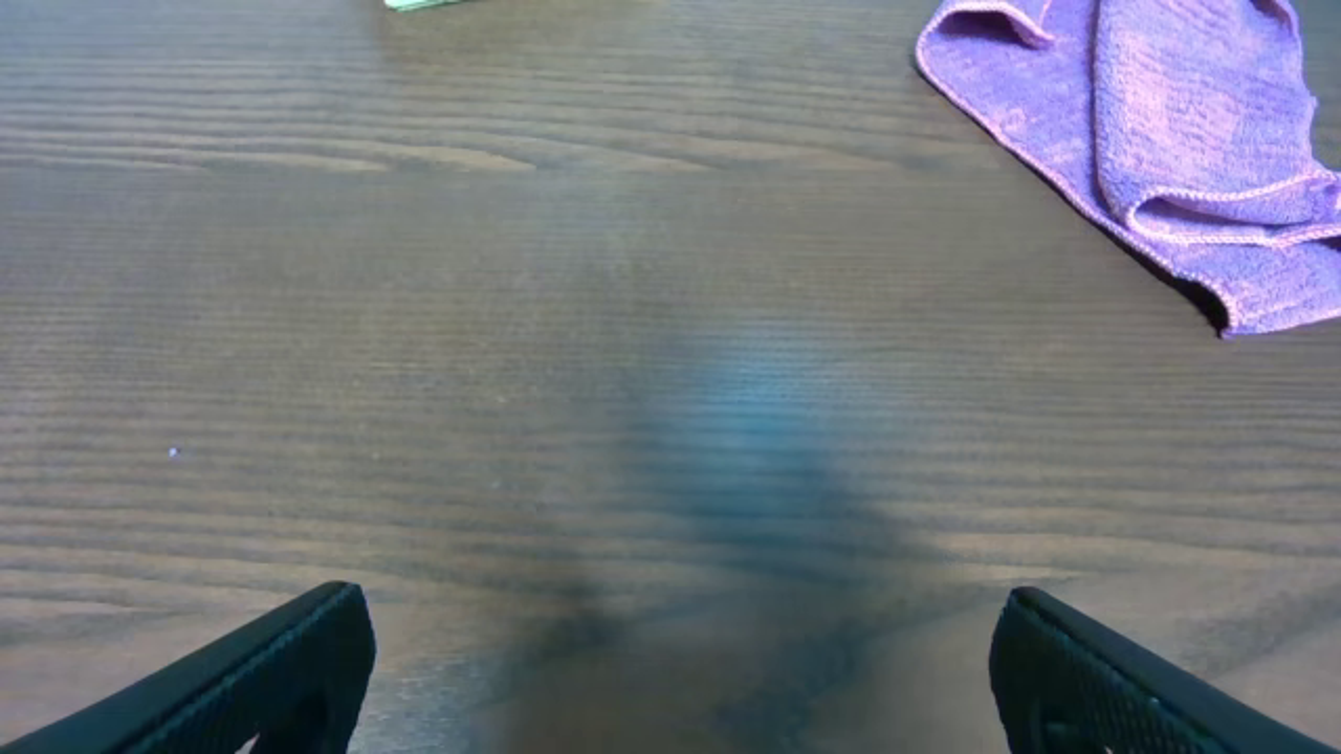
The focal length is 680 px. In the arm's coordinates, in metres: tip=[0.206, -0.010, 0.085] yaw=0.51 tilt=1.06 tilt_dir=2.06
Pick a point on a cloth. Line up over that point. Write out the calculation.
Cloth: at (1142, 95)
Going straight down, the gripper lands at: (655, 720)
Gap right in the picture ≈ 0.211 m
Gap up in the picture ≈ 0.248 m
Picture right, in the arm's axes = (cos(yaw), sin(yaw)) = (cos(0.51), sin(0.51)) = (0.873, 0.488)
Picture up, in the arm's axes = (-sin(yaw), cos(yaw)) = (-0.488, 0.873)
Move = gap right × picture right + gap up × picture up = 0.211 × (0.873, 0.488) + 0.248 × (-0.488, 0.873) = (0.063, 0.319) m
New position = tip + move = (0.206, -0.010) + (0.063, 0.319) = (0.269, 0.309) m
Length of the move = √(0.063² + 0.319²) = 0.325 m
Lined up before the move (within 0.02 m)? 0.325 ≥ 0.02, so no
